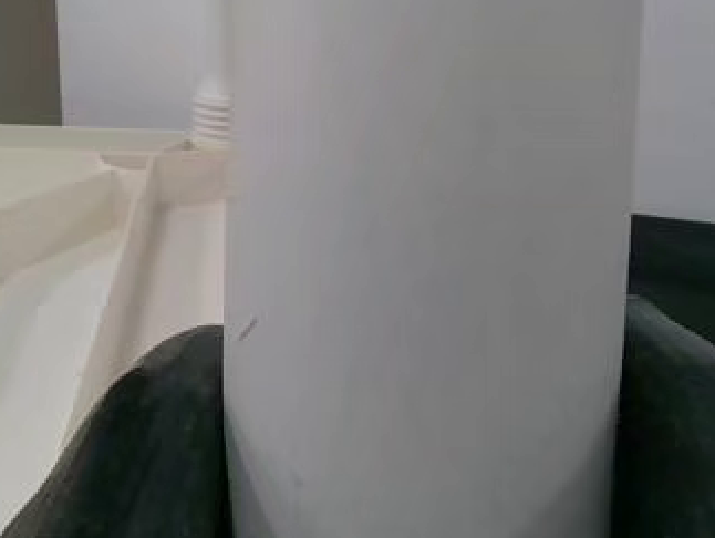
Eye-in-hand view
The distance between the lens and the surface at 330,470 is 66 mm.
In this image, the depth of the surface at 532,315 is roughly 66 mm.
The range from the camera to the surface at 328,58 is 64 mm.
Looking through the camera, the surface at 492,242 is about 64 mm away.
